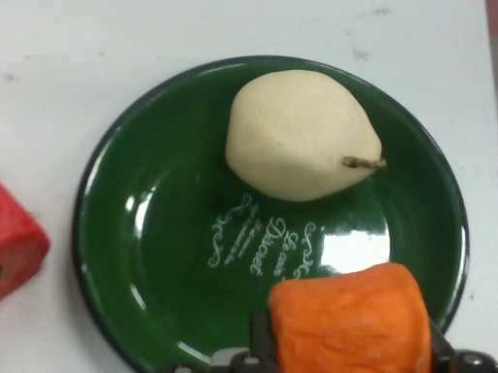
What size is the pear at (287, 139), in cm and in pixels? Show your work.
True size ≈ 7.9 cm
Edges: (232, 167), (359, 104)
Apparent size = √((359 − 232)² + (167 − 104)²) = 142 px
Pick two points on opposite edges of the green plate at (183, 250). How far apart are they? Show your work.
True size ≈ 21.9 cm
Edges: (73, 233), (454, 176)
Apparent size = √((454 − 73)² + (233 − 176)²) = 385 px
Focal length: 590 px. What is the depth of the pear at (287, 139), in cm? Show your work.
Depth = focal length × true size / apparent size = 590 × 7.9 / 142 = 32.8 cm
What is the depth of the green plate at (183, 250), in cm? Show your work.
Depth = focal length × true size / apparent size = 590 × 21.9 / 385 = 33.6 cm
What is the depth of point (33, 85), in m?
0.390
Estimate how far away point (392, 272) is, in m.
0.169
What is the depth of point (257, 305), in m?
0.346
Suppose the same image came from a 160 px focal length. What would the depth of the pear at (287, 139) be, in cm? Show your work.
Depth = focal length × true size / apparent size = 160 × 7.9 / 142 = 8.9 cm
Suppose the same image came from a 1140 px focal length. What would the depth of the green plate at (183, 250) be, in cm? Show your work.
Depth = focal length × true size / apparent size = 1140 × 21.9 / 385 = 64.8 cm
